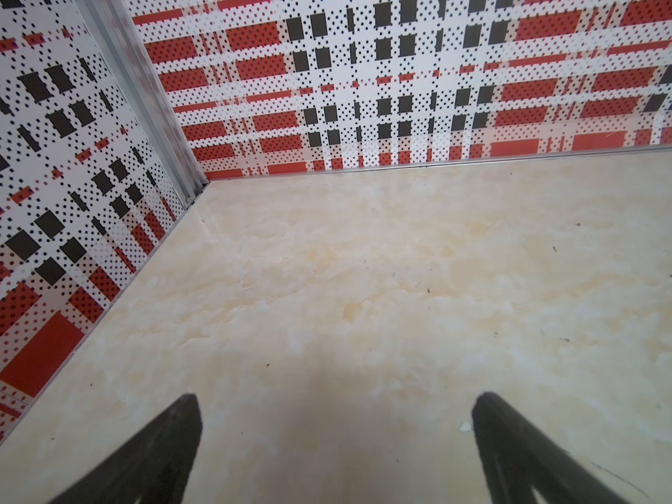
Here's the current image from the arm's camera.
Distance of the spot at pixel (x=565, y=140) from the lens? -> 16.7 in
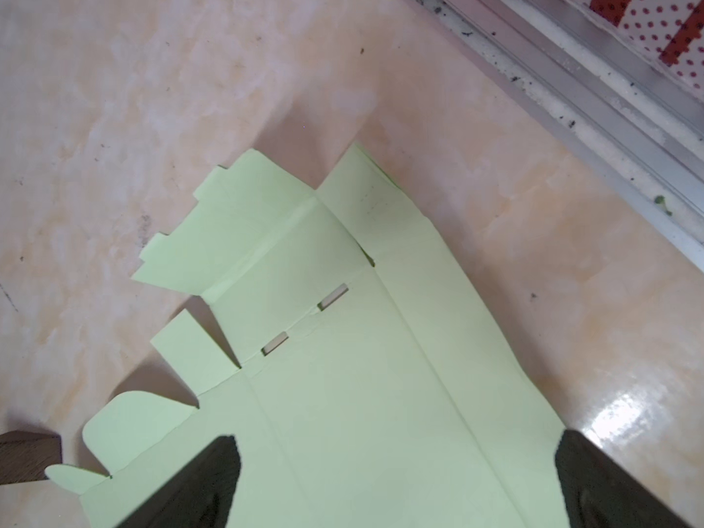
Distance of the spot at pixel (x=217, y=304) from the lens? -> 8.4 in
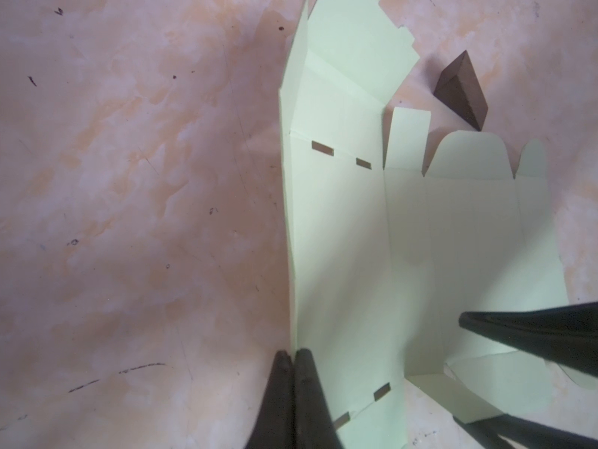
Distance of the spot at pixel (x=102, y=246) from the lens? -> 5.7 in
